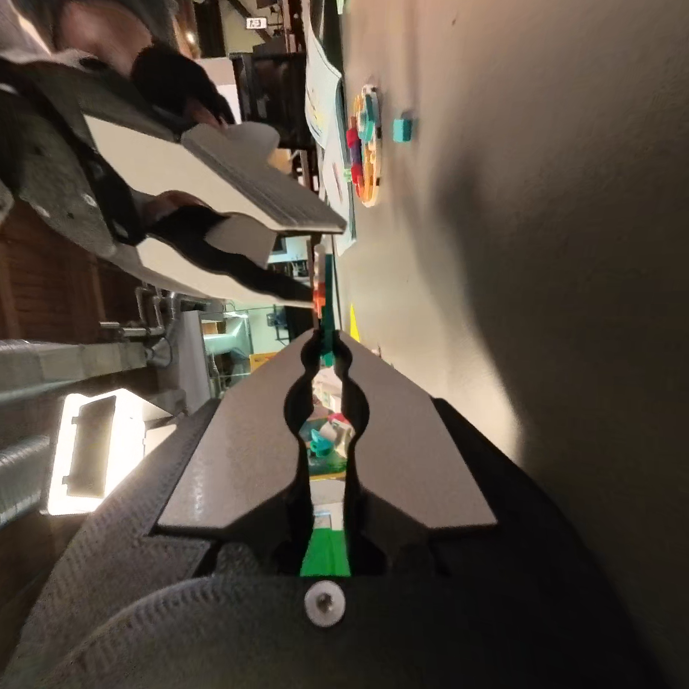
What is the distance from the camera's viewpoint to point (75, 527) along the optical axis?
2.970 meters

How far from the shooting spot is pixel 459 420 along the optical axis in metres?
0.089

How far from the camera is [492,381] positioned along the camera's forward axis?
0.097 m

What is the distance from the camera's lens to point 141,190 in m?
0.145

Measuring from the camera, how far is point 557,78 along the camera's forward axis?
0.218 feet

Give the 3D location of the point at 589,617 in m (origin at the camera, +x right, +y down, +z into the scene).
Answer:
(0.037, 0.042, 0.051)

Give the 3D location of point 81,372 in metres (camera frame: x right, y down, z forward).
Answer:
(-2.367, 0.269, 2.977)

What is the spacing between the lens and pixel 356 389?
0.330 ft

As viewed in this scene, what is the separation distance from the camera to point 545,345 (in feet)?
0.243

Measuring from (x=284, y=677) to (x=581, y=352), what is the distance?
69 millimetres

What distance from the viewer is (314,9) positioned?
31.3 centimetres

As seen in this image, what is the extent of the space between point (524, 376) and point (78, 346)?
3808 mm

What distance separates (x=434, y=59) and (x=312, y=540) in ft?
0.997

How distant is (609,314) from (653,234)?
13mm

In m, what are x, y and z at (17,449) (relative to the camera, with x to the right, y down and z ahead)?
(-2.227, 0.727, 2.189)

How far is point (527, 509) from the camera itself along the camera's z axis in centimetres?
6.7

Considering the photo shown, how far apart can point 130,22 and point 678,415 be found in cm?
27.2
